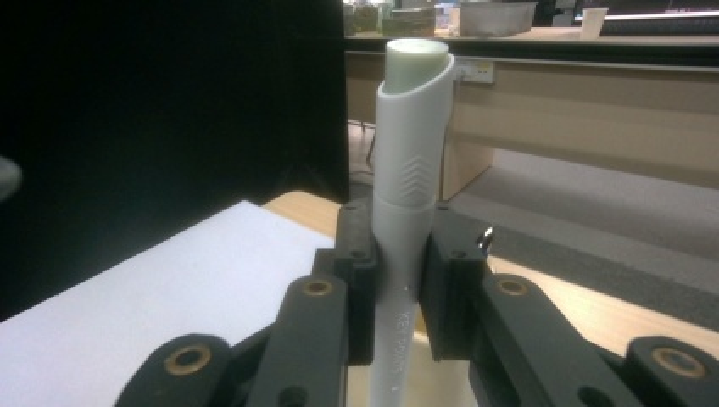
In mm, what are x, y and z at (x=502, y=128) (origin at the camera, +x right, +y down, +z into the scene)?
(603, -316, 1542)

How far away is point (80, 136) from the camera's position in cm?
73.6

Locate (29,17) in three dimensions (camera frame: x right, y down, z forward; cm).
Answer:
(-57.1, -32.2, 63.7)

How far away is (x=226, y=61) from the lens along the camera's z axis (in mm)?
989

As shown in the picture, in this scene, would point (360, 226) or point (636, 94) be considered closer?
point (360, 226)

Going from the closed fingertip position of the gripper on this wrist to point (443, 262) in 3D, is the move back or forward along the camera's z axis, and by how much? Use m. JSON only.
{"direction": "back", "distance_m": 0.038}

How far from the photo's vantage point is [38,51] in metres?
0.655

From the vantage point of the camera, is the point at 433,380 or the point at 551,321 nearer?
the point at 551,321

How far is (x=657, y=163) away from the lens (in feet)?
4.210

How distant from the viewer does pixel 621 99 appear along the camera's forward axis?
4.109 feet

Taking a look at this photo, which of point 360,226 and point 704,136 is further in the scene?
point 704,136

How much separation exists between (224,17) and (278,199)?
0.634 metres

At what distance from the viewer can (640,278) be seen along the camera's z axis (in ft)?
4.427

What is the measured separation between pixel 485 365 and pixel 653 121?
1.541 metres

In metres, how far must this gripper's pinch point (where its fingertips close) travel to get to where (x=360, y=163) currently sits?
2.212

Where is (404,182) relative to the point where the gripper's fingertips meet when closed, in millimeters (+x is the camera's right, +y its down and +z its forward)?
(1, -11, -36)

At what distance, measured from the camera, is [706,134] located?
3.829 feet

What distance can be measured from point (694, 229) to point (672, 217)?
0.330 feet

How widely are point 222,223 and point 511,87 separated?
51.49 inches

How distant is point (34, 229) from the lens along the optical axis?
70.3 centimetres

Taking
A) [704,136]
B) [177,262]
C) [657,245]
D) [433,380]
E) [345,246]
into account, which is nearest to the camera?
[345,246]

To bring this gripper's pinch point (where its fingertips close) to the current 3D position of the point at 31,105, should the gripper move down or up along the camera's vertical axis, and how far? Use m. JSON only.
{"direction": "up", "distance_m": 0.183}

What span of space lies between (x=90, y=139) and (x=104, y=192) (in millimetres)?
114

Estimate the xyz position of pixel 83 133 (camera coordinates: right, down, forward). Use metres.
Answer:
(-0.557, -0.142, 0.741)

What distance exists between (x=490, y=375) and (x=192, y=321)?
1.147 ft

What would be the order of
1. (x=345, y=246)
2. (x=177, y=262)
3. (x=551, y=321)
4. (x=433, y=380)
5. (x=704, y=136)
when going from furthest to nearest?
1. (x=704, y=136)
2. (x=177, y=262)
3. (x=433, y=380)
4. (x=345, y=246)
5. (x=551, y=321)

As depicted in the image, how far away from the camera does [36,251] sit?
28.15 inches
